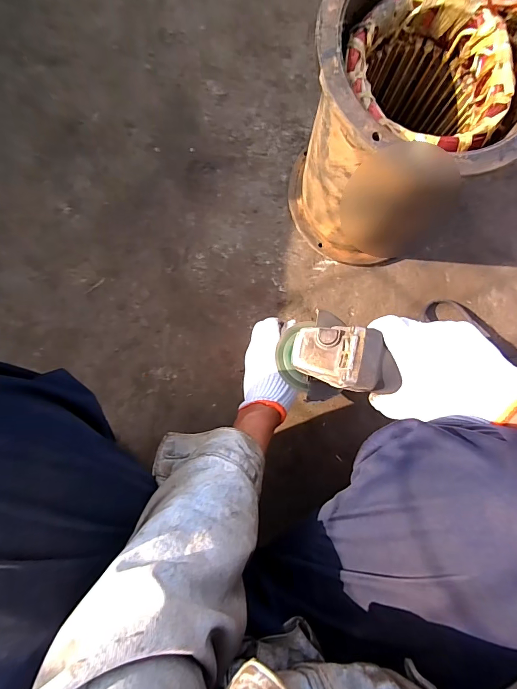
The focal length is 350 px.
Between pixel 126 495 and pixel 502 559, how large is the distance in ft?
0.941

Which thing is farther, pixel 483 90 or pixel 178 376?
pixel 178 376

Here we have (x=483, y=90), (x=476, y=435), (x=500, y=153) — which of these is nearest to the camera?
(x=476, y=435)

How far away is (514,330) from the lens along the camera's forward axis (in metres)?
0.630

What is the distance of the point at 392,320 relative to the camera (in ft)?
1.196

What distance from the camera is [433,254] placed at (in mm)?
628

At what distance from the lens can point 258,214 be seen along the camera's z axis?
0.629 metres

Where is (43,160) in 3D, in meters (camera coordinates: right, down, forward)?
(-0.347, -0.299, 0.599)

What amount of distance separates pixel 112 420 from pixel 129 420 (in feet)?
0.082

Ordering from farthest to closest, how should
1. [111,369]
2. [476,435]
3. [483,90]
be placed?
[111,369] > [483,90] > [476,435]

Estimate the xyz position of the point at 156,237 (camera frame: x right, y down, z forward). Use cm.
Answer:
(-17.0, -18.1, 61.2)

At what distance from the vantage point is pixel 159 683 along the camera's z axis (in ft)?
0.714

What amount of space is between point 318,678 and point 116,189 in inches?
26.02

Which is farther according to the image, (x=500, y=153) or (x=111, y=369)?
(x=111, y=369)

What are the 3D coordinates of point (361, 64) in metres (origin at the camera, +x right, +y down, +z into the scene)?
(0.106, -0.285, 0.352)

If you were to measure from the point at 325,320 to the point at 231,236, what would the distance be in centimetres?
28.6

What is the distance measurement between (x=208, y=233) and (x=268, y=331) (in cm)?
23.6

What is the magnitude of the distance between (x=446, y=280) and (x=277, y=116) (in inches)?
16.75

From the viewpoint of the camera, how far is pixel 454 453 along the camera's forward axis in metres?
0.240

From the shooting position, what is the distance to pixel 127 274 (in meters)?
0.608

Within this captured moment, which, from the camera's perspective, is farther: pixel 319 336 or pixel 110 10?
pixel 110 10

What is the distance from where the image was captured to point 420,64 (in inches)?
16.65

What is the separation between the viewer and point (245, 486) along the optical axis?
0.355m
